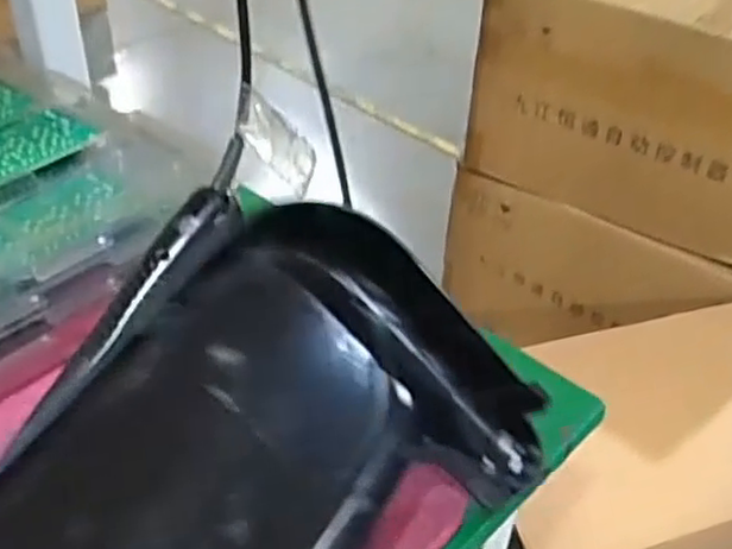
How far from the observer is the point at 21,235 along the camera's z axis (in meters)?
0.534

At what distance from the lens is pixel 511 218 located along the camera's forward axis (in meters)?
1.236

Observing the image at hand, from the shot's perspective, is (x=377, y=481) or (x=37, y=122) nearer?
(x=377, y=481)

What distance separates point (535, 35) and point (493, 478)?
77.1 cm

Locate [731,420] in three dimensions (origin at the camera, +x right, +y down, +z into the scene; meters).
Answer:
(0.393, 0.156, 0.867)

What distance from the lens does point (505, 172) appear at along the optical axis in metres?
1.204

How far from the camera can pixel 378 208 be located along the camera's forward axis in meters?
2.414

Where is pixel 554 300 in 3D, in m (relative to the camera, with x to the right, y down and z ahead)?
(0.286, 0.040, 1.252)

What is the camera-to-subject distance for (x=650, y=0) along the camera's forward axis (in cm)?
102.2

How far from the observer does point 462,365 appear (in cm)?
43.7

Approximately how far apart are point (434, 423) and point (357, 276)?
0.089 meters

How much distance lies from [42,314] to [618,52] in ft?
2.533

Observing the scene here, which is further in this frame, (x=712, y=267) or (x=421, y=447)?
(x=712, y=267)

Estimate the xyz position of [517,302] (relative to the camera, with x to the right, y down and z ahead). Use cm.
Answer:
(23.8, 4.5, 129.4)

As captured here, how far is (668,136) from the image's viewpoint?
104.0 centimetres

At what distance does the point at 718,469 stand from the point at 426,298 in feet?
1.807

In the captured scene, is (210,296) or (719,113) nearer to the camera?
(210,296)

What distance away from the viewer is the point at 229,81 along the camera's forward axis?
2.792m

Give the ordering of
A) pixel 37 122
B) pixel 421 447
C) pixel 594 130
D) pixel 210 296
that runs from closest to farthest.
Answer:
1. pixel 210 296
2. pixel 421 447
3. pixel 37 122
4. pixel 594 130

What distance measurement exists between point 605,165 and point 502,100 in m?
0.167

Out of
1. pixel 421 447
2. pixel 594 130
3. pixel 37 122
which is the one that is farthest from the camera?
pixel 594 130

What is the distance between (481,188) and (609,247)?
0.685 ft

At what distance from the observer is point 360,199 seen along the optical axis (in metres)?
2.395
